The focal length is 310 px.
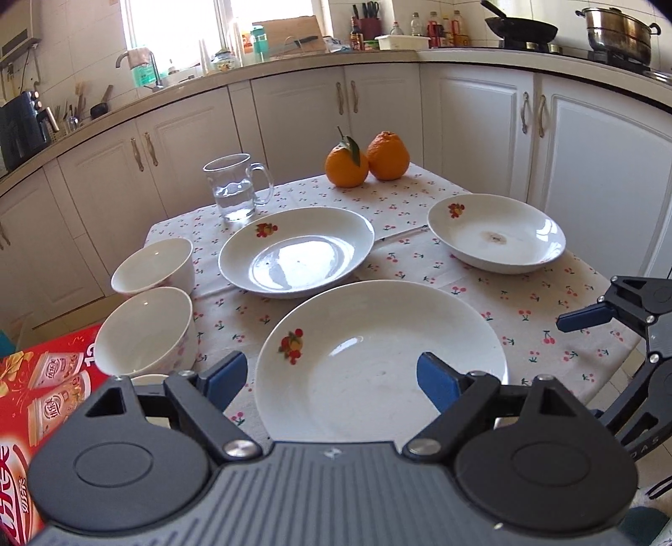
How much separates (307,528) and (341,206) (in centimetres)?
48.5

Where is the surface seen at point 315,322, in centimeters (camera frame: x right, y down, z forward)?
(-1.5, 3.4, 26.8)

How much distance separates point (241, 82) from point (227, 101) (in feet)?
0.291

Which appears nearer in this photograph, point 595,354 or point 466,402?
point 466,402

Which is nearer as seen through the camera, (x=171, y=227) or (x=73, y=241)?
(x=171, y=227)

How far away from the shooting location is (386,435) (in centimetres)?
19.8

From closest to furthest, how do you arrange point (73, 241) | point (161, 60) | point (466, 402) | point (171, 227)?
point (466, 402) → point (171, 227) → point (73, 241) → point (161, 60)

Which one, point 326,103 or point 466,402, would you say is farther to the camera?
point 326,103

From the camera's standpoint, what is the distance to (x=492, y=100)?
2.877 ft

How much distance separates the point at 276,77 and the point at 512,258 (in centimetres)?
109.8

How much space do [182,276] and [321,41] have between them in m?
1.598

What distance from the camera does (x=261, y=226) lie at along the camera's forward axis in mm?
414

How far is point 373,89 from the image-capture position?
1152 mm

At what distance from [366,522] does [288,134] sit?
4.251 ft

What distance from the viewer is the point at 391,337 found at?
0.268 m

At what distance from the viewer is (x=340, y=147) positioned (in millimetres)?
513

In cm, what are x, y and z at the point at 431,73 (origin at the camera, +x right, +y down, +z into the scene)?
(43.3, -91.4, 109.9)

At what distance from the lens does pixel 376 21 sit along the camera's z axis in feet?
4.140

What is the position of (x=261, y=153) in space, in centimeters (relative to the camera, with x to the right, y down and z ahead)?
(-28.3, -51.9, 115.9)

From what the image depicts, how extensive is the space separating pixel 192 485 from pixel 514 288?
33.6cm

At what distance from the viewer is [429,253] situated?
366mm

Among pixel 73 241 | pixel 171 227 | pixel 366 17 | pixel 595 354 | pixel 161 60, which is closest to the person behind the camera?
pixel 595 354

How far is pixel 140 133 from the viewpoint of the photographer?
3.005 ft
